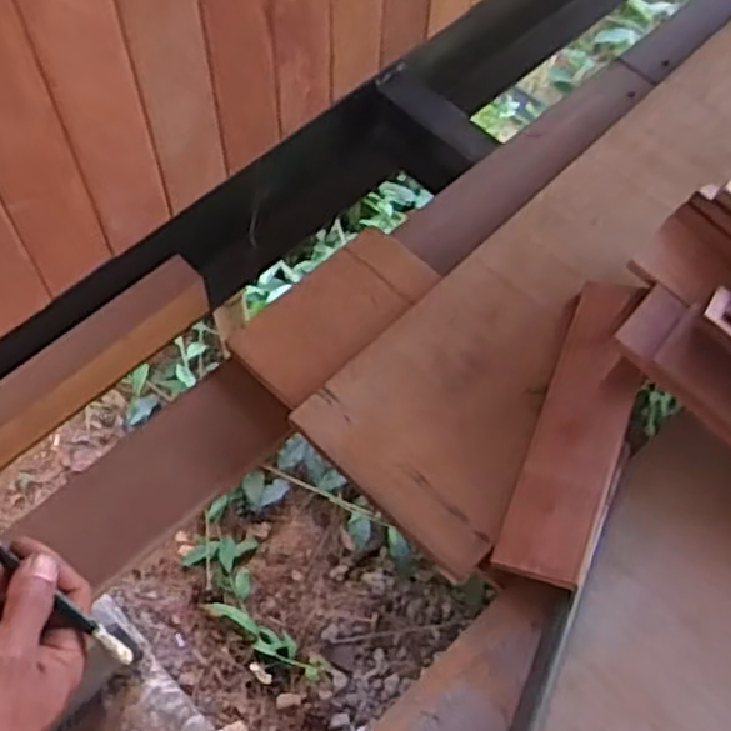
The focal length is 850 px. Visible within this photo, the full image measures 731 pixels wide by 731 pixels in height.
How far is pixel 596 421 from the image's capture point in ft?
2.174

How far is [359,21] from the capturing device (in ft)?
2.652

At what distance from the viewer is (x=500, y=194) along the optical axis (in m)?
0.833

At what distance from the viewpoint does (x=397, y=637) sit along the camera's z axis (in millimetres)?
1474

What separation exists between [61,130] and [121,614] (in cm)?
102.0

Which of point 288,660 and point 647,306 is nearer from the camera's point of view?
point 647,306

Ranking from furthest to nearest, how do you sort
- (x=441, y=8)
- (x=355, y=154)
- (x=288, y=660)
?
(x=288, y=660) > (x=355, y=154) > (x=441, y=8)

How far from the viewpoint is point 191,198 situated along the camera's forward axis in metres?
0.798

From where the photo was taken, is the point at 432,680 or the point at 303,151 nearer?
the point at 432,680

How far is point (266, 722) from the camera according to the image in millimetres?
1395

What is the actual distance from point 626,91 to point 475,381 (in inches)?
15.71

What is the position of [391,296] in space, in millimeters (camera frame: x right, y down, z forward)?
(23, -60, 761)

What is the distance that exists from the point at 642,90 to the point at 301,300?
1.441ft

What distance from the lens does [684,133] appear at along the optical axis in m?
0.840

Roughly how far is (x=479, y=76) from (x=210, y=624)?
3.255 ft

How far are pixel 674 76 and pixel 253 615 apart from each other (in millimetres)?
1073

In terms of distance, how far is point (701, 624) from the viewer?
24.18 inches

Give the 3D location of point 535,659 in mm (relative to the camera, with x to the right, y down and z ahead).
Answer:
(120, 208, 594)

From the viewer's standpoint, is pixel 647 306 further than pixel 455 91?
No

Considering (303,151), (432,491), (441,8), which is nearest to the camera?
(432,491)

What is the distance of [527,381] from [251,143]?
1.116 ft

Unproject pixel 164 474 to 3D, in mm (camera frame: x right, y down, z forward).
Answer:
(-164, 89, 687)

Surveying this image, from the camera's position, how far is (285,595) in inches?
59.68
